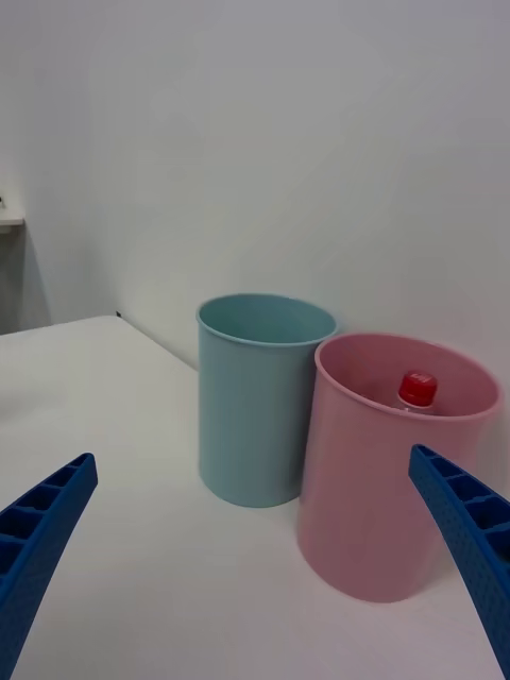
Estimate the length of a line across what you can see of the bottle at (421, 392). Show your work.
Actual span ≈ 3.4 cm
Edge pixels: (399, 389), (435, 394)
Span in pixels = √((435 − 399)² + (394 − 389)²) = 36 px
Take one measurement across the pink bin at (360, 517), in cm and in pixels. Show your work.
Actual span ≈ 26.2 cm
Edge pixels: (321, 576), (424, 342)
Span in pixels = √((424 − 321)² + (576 − 342)²) = 256 px
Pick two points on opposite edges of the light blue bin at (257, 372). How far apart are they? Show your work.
Actual span ≈ 26.4 cm
Edge pixels: (266, 294), (266, 506)
Span in pixels = 506 − 294 = 212 px
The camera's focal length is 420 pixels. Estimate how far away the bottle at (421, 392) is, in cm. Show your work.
Depth = focal length × actual span ÷ span in pixels = 420 × 3.4 ÷ 36 = 39.7 cm
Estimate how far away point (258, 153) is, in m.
0.564
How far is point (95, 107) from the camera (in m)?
0.888
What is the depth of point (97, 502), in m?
0.489
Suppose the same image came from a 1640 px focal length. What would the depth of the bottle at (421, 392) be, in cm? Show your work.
Depth = focal length × actual span ÷ span in pixels = 1640 × 3.4 ÷ 36 = 154.9 cm
